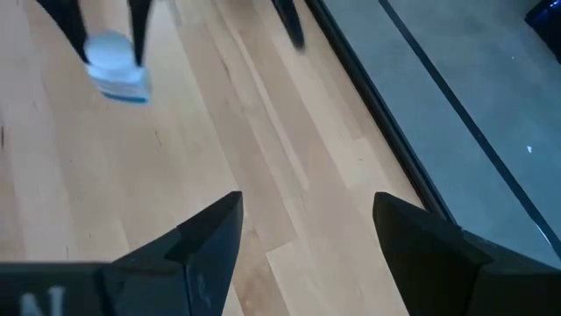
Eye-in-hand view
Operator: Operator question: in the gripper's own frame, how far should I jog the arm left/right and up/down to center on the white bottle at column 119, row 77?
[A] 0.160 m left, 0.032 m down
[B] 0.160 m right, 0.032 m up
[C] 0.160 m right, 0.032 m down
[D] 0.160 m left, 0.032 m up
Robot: D
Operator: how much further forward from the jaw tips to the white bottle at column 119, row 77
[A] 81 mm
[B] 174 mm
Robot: B
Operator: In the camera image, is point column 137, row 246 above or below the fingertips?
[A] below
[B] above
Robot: A
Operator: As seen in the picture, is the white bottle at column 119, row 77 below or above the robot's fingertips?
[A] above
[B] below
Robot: A
